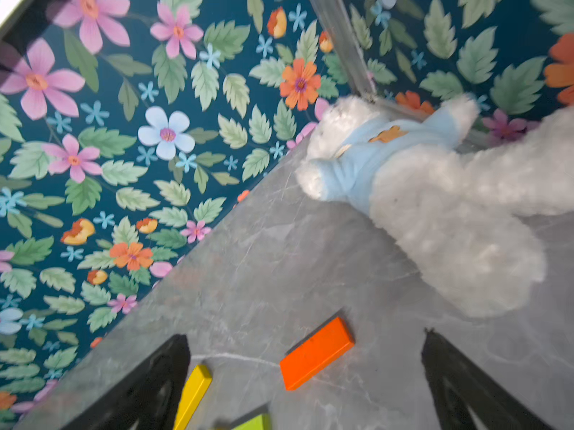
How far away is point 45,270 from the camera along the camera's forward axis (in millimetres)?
478

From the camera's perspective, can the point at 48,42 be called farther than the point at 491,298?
Yes

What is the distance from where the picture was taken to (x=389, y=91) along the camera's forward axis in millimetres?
428

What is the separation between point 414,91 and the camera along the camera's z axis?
15.03 inches

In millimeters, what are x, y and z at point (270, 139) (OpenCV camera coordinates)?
(-32, -143, 484)

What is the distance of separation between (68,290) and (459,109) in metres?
0.73

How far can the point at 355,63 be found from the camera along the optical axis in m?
0.44

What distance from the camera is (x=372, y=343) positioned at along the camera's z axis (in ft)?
0.83

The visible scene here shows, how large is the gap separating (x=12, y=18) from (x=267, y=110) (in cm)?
32.7

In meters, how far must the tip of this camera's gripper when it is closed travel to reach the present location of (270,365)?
0.25

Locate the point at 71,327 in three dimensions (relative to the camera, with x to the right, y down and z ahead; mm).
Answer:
(-482, 234, 567)

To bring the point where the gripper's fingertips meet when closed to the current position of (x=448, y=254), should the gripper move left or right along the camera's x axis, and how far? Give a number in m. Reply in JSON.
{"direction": "right", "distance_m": 0.098}

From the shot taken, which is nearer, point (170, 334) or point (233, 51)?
point (233, 51)

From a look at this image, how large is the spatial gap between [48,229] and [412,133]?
0.59 metres

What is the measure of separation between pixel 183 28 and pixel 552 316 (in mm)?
513

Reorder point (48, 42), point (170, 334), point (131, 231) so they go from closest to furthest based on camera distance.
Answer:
1. point (48, 42)
2. point (170, 334)
3. point (131, 231)

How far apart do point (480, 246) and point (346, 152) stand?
14.6 cm

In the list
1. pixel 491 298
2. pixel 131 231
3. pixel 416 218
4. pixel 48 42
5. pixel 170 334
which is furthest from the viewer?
pixel 131 231

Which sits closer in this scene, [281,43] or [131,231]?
[281,43]

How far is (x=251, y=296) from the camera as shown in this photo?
38.2cm

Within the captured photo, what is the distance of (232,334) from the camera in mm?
367

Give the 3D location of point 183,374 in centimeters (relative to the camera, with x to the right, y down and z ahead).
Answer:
(-4.3, 6.2, 10.4)

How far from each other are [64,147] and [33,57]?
0.11 metres

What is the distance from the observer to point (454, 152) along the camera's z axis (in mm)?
212

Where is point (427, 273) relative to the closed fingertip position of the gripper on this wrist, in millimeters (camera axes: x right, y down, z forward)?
(92, -11, 67)

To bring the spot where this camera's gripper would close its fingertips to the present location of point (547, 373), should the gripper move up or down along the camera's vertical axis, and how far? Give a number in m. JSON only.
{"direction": "down", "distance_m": 0.062}

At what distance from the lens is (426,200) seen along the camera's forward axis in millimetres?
180
